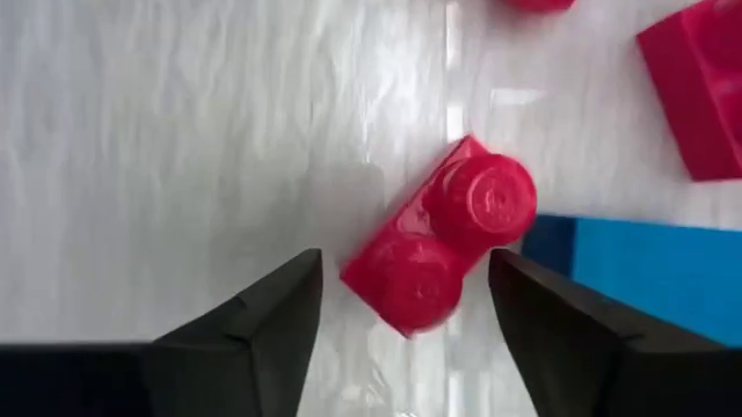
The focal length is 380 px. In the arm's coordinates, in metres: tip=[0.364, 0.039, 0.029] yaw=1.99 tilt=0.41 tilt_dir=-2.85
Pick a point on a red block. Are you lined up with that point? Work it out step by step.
Red block: at (467, 213)
Where the gripper would land: (405, 272)
Gap right in the picture ≈ 0.014 m
Gap up in the picture ≈ 0.018 m
Picture right, in the arm's axes = (cos(yaw), sin(yaw)) = (cos(1.99), sin(1.99)) = (-0.407, 0.913)
Picture up, in the arm's axes = (-sin(yaw), cos(yaw)) = (-0.913, -0.407)
Move = gap right * picture right + gap up * picture up = 0.014 * (-0.407, 0.913) + 0.018 * (-0.913, -0.407) = (-0.022, 0.005) m
Goal = tip + move = (0.364, 0.039) + (-0.022, 0.005) = (0.342, 0.044) m
Distance to move = sqrt((-0.022)^2 + 0.005^2) = 0.023 m
Lined up (within 0.02 m)? 0.023 >= 0.02, so no
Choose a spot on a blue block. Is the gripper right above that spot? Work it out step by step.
Blue block: at (661, 266)
Where the gripper would land: (405, 272)
Gap right in the picture ≈ 0.081 m
Gap up in the picture ≈ 0.001 m
Picture right, in the arm's axes = (cos(yaw), sin(yaw)) = (cos(1.99), sin(1.99)) = (-0.407, 0.913)
Picture up, in the arm's axes = (-sin(yaw), cos(yaw)) = (-0.913, -0.407)
Move = gap right * picture right + gap up * picture up = 0.081 * (-0.407, 0.913) + 0.001 * (-0.913, -0.407) = (-0.034, 0.074) m
Goal = tip + move = (0.364, 0.039) + (-0.034, 0.074) = (0.330, 0.113) m
Distance to move = sqrt((-0.034)^2 + 0.074^2) = 0.081 m
Lined up (within 0.02 m)? 0.081 >= 0.02, so no
